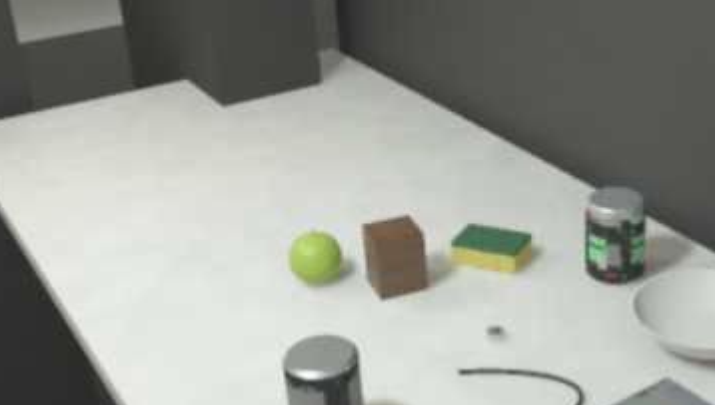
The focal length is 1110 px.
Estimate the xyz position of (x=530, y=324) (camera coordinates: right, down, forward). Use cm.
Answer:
(20.5, 14.6, 131.0)

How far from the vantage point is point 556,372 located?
3.987ft

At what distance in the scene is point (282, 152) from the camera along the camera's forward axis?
6.108 ft

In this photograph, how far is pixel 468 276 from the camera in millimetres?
1429

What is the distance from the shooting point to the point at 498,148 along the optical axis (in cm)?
180.0

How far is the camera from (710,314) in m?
1.28

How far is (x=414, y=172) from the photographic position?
1.74 metres

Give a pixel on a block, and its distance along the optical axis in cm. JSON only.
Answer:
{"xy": [394, 256], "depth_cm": 137.3}

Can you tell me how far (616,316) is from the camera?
4.283 ft

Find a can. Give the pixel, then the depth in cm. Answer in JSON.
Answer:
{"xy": [324, 400], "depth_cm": 107.8}

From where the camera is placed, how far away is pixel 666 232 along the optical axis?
4.869ft
